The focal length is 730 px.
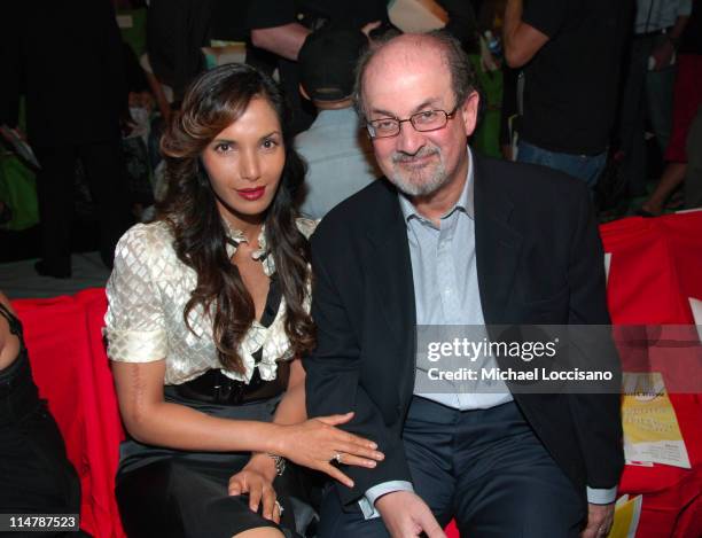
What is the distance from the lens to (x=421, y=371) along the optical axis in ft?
6.10

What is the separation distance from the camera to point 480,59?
18.9ft

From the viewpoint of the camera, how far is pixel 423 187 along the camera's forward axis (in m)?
1.71

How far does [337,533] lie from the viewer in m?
1.75

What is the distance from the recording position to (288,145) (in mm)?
1953

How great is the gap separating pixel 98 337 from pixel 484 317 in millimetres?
1075

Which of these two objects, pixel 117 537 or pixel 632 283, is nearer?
pixel 117 537

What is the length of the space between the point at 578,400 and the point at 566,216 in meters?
0.46

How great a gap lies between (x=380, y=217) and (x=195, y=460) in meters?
0.77

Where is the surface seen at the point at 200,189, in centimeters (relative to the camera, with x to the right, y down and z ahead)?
(-39, -21, 189)

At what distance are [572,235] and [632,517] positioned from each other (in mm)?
886

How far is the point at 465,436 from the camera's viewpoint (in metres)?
1.85

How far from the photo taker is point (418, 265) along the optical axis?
183 centimetres

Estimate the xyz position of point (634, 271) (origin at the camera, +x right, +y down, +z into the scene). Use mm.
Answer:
(955, 8, 2449)

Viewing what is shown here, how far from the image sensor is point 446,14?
3.18 m

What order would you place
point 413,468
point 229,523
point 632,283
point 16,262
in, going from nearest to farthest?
1. point 229,523
2. point 413,468
3. point 632,283
4. point 16,262

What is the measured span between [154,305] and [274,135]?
0.52 metres

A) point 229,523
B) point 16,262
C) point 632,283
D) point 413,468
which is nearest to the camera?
point 229,523

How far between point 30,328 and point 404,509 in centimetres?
111

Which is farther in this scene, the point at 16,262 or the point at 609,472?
the point at 16,262

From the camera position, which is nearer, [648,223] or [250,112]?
[250,112]

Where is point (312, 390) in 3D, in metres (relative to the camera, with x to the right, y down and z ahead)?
(-0.10, 0.31, 1.86)

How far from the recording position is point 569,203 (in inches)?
69.6
